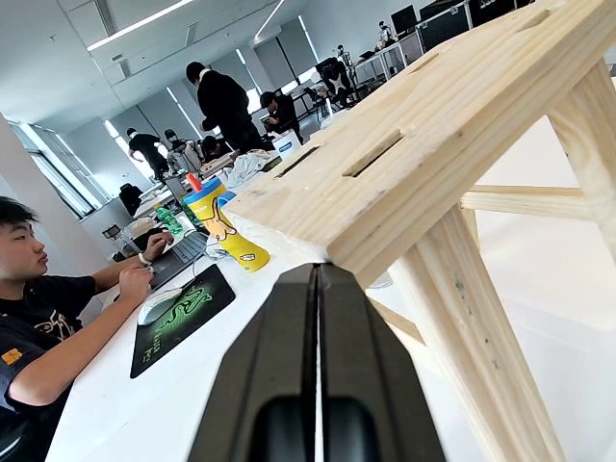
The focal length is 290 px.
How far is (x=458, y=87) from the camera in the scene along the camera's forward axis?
13.3 centimetres

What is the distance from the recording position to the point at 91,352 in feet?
2.352

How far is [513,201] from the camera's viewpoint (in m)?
0.208

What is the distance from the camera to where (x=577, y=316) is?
259mm

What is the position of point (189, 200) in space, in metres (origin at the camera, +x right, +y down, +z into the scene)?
(-0.247, -0.102, 0.576)

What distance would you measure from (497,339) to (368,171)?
3.61 inches

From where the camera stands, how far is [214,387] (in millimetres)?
57

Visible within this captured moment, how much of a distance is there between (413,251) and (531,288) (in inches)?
10.56

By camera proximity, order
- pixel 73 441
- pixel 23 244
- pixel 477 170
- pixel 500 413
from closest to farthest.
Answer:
pixel 477 170 < pixel 500 413 < pixel 73 441 < pixel 23 244

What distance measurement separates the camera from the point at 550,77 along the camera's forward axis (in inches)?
4.61

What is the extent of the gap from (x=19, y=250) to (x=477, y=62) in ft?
3.723

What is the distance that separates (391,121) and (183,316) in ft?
2.108

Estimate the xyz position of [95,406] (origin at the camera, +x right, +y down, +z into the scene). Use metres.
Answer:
(-0.402, 0.284, 0.536)

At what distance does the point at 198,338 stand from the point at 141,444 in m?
0.183

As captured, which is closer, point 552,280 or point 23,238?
point 552,280

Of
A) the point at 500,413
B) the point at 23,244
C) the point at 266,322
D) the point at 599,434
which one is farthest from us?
the point at 23,244

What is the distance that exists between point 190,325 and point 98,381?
226mm

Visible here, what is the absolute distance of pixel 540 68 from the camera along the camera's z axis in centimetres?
11.4

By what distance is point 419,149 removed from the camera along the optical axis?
108 millimetres

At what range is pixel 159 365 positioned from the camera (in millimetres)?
543

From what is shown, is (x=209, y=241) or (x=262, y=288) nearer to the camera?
(x=262, y=288)

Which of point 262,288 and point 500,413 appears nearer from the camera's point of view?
point 500,413

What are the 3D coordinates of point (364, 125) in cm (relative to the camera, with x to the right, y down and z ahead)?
(2.8, -7.1, 16.3)
